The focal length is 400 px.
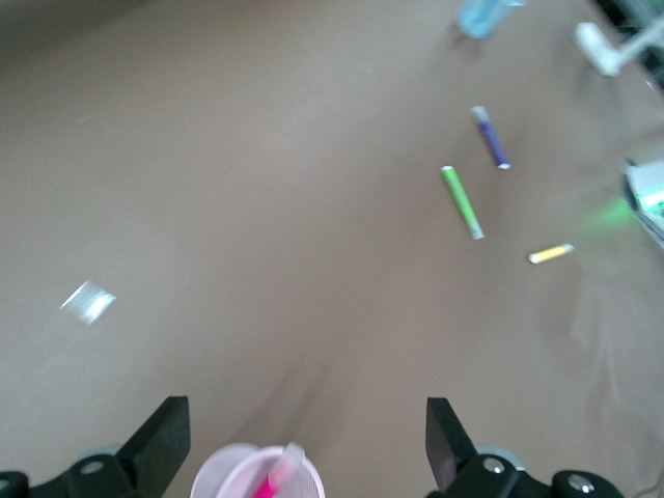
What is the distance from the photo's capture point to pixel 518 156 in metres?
0.811

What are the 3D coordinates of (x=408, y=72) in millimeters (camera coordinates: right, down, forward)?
(131, -326, 719)

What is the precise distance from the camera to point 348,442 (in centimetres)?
44.3

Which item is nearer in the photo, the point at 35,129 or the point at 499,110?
the point at 35,129

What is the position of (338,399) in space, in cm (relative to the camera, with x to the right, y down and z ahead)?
(0.4, 16.6, 45.5)

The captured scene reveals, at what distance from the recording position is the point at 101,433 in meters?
0.339

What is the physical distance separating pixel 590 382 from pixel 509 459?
257 millimetres

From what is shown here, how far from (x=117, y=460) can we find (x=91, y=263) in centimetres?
32.0

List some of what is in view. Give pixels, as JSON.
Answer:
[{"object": "pink cup", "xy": [223, 472]}]

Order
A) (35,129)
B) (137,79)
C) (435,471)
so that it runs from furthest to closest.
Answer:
1. (137,79)
2. (35,129)
3. (435,471)

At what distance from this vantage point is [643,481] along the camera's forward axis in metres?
0.674

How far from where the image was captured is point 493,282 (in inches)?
25.52

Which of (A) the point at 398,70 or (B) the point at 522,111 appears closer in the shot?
(A) the point at 398,70

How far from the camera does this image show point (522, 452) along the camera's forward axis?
22.20 inches

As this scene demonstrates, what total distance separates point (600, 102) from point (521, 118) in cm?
44.2

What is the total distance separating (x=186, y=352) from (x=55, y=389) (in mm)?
107

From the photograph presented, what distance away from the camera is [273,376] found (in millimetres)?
427

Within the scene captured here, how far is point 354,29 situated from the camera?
2.245 ft
